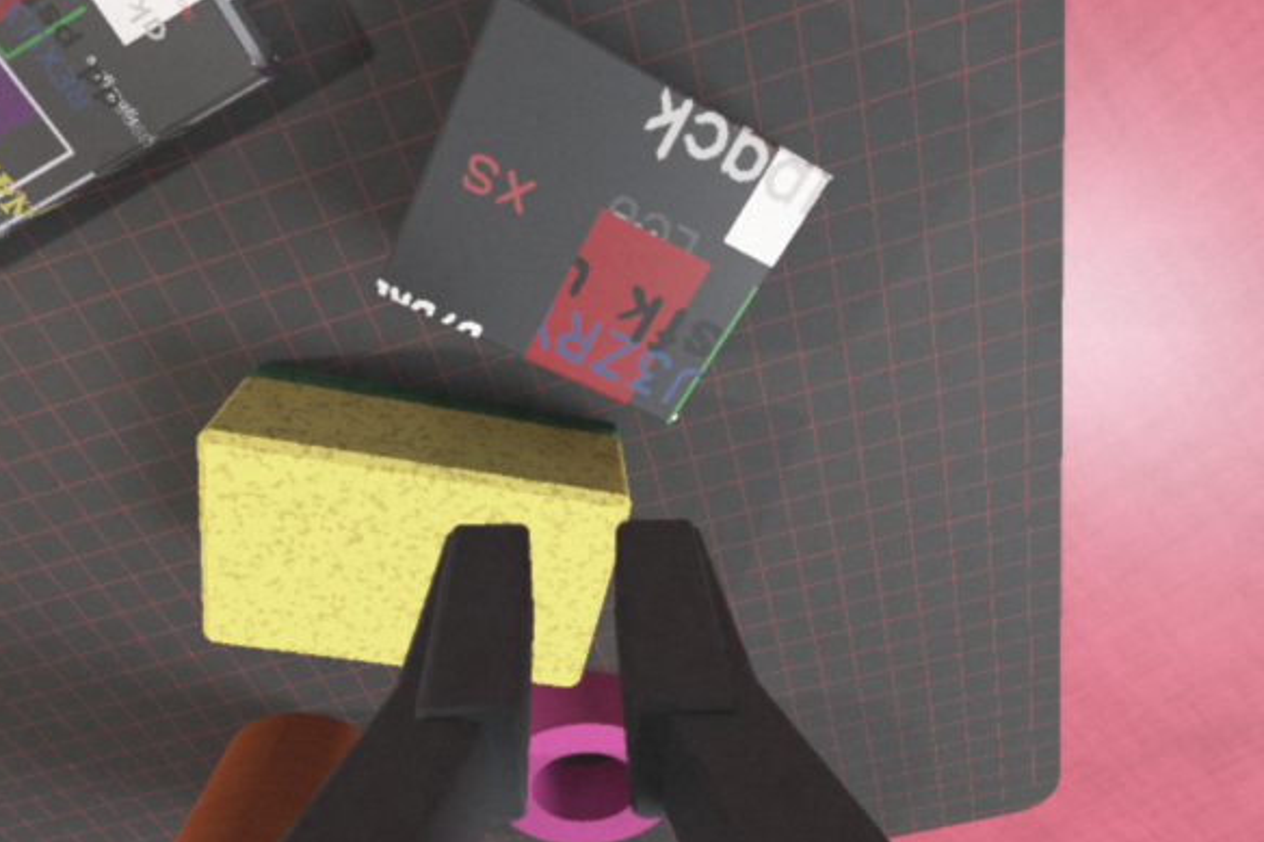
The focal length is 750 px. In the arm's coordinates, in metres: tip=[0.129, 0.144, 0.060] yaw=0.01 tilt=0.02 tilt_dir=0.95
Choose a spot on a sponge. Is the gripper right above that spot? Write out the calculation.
Sponge: pixel (379, 505)
Where the gripper would land: (563, 333)
Error right in the image ≈ -0.039 m
Error up in the image ≈ -0.023 m
Image right, in the arm's axes = (cos(yaw), sin(yaw)) = (cos(0.01), sin(0.01)) = (1.000, 0.010)
Image up, in the arm's axes = (-sin(yaw), cos(yaw)) = (-0.010, 1.000)
Move = error right × image right + error up × image up = -0.039 × (1.000, 0.010) + (-0.023) × (-0.010, 1.000) = (-0.039, -0.023) m
Goal = tip + move = (0.129, 0.144) + (-0.039, -0.023) = (0.090, 0.121) m
Distance to move = √((-0.039)² + (-0.023)²) = 0.045 m
Lined up (within 0.02 m)? 0.045 ≥ 0.02, so no
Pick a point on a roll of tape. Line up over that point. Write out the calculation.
Roll of tape: pixel (578, 788)
Where the gripper would land: (563, 333)
Error right in the image ≈ 0.001 m
Error up in the image ≈ -0.151 m
Image right, in the arm's axes = (cos(yaw), sin(yaw)) = (cos(0.01), sin(0.01)) = (1.000, 0.010)
Image up, in the arm's axes = (-sin(yaw), cos(yaw)) = (-0.010, 1.000)
Move = error right × image right + error up × image up = 0.001 × (1.000, 0.010) + (-0.151) × (-0.010, 1.000) = (0.003, -0.151) m
Goal = tip + move = (0.129, 0.144) + (0.003, -0.151) = (0.132, -0.007) m
Distance to move = √(0.003² + (-0.151)²) = 0.151 m
Already lined up (within 0.02 m)? 0.151 ≥ 0.02, so no
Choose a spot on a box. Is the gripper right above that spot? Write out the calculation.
Box: pixel (594, 213)
Where the gripper would land: (563, 333)
Error right in the image ≈ 0.005 m
Error up in the image ≈ 0.036 m
Image right, in the arm's axes = (cos(yaw), sin(yaw)) = (cos(0.01), sin(0.01)) = (1.000, 0.010)
Image up, in the arm's axes = (-sin(yaw), cos(yaw)) = (-0.010, 1.000)
Move = error right × image right + error up × image up = 0.005 × (1.000, 0.010) + 0.036 × (-0.010, 1.000) = (0.005, 0.036) m
Goal = tip + move = (0.129, 0.144) + (0.005, 0.036) = (0.134, 0.180) m
Distance to move = √(0.005² + 0.036²) = 0.036 m
Lined up (within 0.02 m)? 0.036 ≥ 0.02, so no
